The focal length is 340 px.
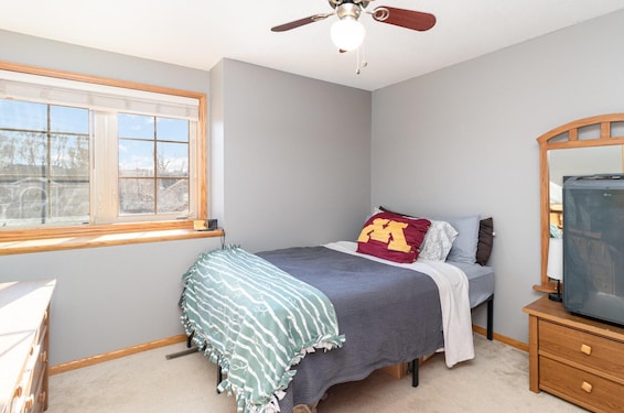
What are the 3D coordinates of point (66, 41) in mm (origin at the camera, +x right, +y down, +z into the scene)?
(-1911, -1295, 2752)

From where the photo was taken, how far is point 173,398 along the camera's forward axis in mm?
2251

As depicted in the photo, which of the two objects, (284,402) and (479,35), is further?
(479,35)

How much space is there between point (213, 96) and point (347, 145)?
4.99ft

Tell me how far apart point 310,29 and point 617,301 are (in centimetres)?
260

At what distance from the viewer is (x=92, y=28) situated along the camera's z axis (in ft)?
8.25

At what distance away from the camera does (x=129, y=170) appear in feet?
10.4

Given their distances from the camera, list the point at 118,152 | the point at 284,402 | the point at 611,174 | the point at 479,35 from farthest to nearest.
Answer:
the point at 118,152
the point at 479,35
the point at 611,174
the point at 284,402

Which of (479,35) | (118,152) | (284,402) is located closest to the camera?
(284,402)

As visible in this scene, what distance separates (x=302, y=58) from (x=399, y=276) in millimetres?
2059

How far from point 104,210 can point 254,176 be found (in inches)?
51.6

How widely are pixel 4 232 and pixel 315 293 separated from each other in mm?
2399

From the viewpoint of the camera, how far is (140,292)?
2.88 metres

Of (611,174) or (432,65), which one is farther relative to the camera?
(432,65)

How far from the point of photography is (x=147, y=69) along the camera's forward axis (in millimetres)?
3100

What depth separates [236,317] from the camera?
1851 mm

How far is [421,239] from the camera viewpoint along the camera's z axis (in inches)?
111

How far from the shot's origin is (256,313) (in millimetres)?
1725

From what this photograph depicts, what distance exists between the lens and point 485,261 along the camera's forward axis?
287 centimetres

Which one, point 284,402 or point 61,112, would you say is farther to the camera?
point 61,112

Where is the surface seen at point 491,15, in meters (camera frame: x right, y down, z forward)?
(1.21, -1.29, 2.24)

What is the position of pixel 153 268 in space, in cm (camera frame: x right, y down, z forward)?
(-130, 51, 292)

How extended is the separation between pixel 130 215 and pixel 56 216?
52 cm
